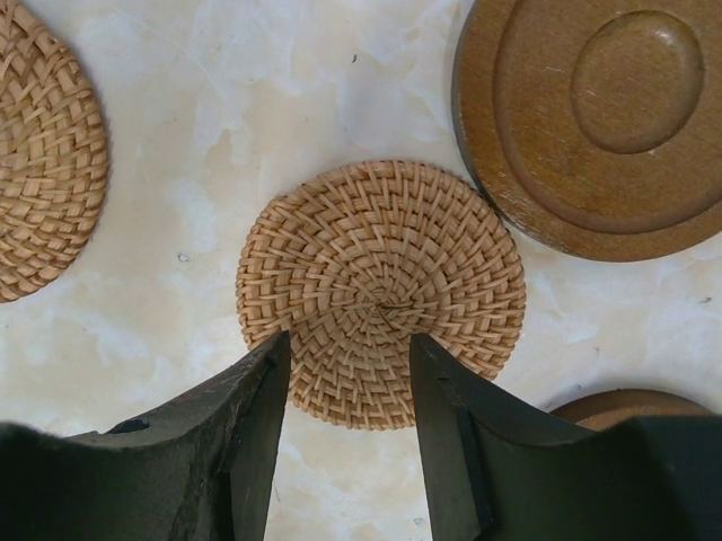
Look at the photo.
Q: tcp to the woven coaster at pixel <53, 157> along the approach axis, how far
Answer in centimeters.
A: Approximately 3.9 cm.
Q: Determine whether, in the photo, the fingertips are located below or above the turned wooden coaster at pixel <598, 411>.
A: In the photo, the fingertips are above the turned wooden coaster at pixel <598, 411>.
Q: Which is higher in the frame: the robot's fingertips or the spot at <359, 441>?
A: The robot's fingertips are higher in the frame.
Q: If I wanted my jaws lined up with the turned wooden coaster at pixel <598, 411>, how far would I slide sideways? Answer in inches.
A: Looks like 3.5 in right.
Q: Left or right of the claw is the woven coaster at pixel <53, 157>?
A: It's left for the woven coaster at pixel <53, 157>.
